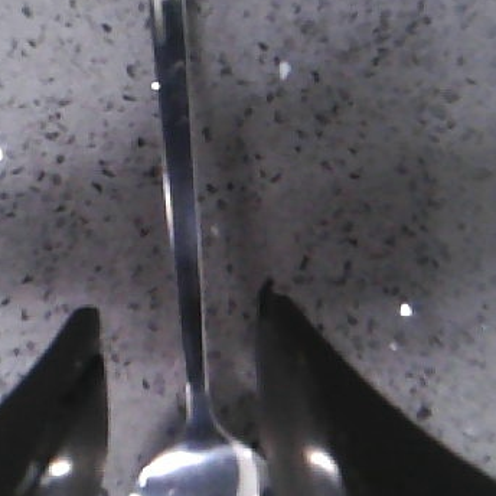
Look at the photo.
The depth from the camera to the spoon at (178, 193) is 15 cm.
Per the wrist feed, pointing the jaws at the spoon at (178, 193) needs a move up.
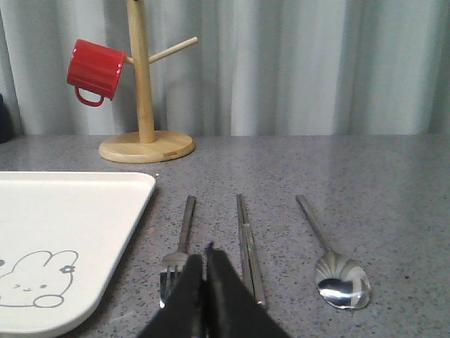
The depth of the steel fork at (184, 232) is 35 cm.
